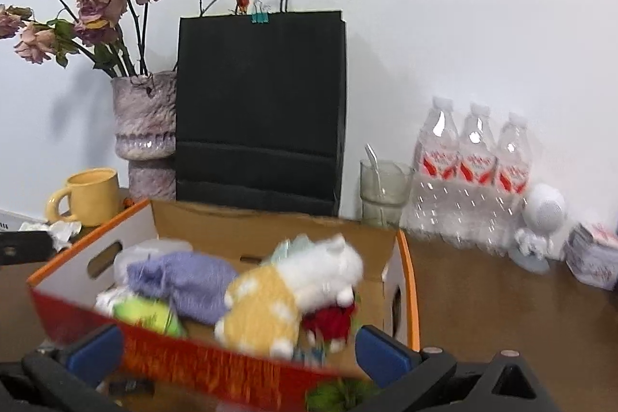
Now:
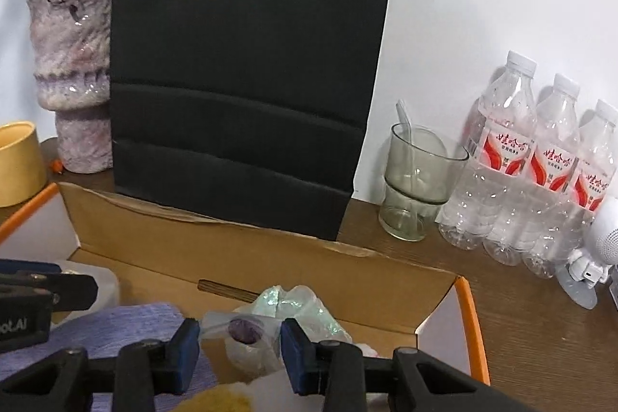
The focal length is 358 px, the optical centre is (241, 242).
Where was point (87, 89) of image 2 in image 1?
[157, 146]
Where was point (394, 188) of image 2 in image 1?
[366, 201]
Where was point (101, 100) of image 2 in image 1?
[166, 154]
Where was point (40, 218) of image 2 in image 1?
[137, 217]
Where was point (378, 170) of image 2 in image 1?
[357, 193]
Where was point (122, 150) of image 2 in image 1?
[183, 187]
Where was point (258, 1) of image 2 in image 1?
[268, 87]
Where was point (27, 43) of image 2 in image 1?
[99, 112]
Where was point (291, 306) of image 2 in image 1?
[294, 246]
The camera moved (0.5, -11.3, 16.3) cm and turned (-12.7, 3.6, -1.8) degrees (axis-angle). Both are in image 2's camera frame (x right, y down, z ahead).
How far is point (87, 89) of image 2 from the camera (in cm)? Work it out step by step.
Same point in image 1: (157, 146)
Lens distortion: too large to triangulate
Depth by eye ≈ 34.6 cm
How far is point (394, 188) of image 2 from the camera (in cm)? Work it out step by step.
Same point in image 1: (366, 201)
Lens distortion: too large to triangulate
Depth by eye ≈ 33.6 cm
